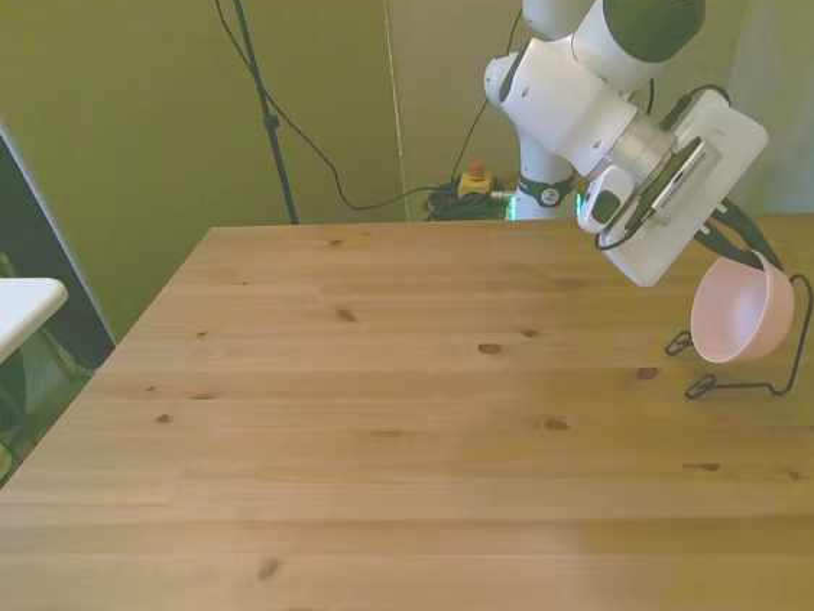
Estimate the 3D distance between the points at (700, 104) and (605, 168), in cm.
12.0
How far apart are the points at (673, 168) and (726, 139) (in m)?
0.062
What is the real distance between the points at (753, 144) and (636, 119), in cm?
12.0
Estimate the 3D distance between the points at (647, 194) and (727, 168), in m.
0.083
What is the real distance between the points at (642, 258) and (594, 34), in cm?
22.7
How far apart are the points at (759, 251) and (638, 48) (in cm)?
23.7
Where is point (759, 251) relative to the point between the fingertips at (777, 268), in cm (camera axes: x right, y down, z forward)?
-2.4, -1.8, -1.2
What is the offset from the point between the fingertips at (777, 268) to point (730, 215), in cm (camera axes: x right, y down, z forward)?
-5.4, -5.4, -1.3
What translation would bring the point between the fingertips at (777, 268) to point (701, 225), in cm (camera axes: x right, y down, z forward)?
-8.2, -4.4, -1.0
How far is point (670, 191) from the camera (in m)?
0.578
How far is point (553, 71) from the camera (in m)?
0.550
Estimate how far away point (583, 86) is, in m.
0.551
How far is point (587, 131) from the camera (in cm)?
55.4
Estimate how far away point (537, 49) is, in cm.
56.1
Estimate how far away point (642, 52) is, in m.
0.541
